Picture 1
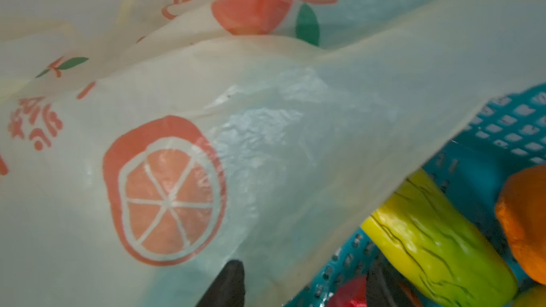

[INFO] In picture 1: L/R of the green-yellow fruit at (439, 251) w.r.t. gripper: right
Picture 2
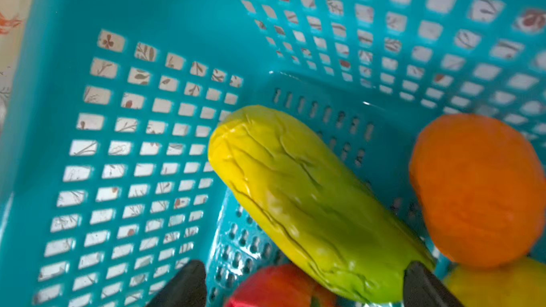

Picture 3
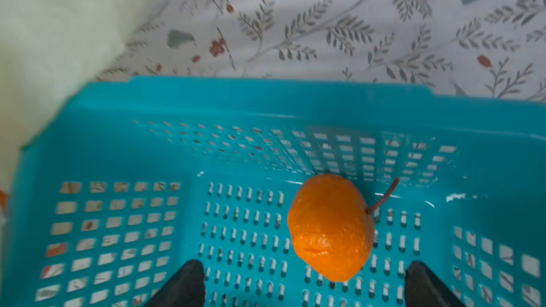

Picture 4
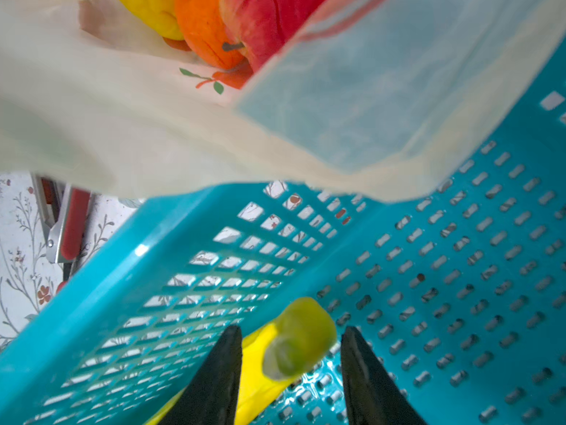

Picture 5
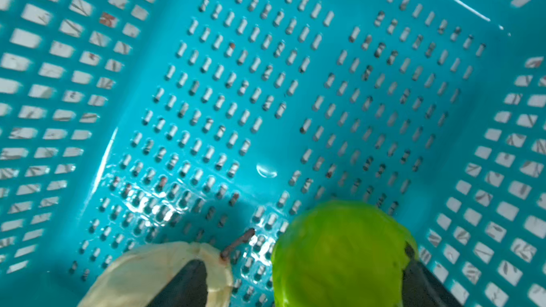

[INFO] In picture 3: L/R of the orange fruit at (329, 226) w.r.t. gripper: right
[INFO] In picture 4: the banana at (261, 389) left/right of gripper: left
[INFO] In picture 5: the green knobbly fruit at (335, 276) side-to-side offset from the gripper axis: right: 1.4 centimetres
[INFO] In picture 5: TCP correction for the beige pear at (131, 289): left: 8.0 centimetres and down: 3.4 centimetres
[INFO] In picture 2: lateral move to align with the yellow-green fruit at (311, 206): right: 0.4 centimetres
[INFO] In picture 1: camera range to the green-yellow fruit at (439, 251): 14.3 centimetres
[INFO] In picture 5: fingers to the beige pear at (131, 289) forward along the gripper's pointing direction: 1.8 centimetres
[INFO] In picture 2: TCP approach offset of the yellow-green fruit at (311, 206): 3.1 centimetres
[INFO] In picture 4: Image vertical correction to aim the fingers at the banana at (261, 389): down
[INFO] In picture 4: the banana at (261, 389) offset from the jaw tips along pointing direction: 0.7 centimetres
